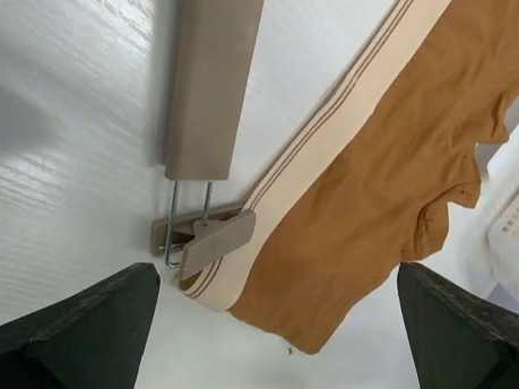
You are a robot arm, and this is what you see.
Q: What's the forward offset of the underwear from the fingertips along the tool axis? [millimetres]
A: roughly 131 mm
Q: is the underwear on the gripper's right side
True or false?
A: true
